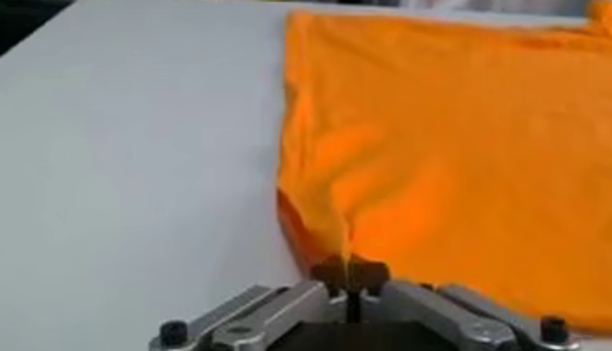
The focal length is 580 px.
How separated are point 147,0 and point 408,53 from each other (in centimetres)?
30.8

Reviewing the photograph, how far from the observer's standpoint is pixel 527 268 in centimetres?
28.3

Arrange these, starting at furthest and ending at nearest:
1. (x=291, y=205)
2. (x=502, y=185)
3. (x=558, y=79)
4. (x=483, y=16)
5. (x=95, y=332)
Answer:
(x=483, y=16)
(x=558, y=79)
(x=502, y=185)
(x=291, y=205)
(x=95, y=332)

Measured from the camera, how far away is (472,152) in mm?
382

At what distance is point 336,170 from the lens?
350 millimetres

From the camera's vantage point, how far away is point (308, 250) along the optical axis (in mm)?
284

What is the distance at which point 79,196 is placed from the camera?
1.047 feet

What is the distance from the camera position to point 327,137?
383 millimetres

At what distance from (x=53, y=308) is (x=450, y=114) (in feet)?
0.983

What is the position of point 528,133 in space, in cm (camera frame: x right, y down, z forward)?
(16.0, -3.0, 41.0)

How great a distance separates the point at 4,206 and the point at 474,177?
26.8 cm

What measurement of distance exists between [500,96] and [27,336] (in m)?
0.373

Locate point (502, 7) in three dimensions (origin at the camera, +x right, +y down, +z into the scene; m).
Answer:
(0.587, -0.500, 1.680)

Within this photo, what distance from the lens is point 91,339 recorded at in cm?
23.6

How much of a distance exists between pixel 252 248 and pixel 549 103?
0.954 feet

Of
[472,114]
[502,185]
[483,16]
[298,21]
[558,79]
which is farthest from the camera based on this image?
[483,16]

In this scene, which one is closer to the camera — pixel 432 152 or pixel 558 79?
pixel 432 152

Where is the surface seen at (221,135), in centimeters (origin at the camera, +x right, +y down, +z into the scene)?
(-5.6, -2.7, 38.5)

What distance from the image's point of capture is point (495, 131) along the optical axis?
410 millimetres

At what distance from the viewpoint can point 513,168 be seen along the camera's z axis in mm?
368

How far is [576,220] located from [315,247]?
15.0 cm

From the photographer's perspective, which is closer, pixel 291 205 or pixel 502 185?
pixel 291 205

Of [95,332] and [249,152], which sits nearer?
[95,332]
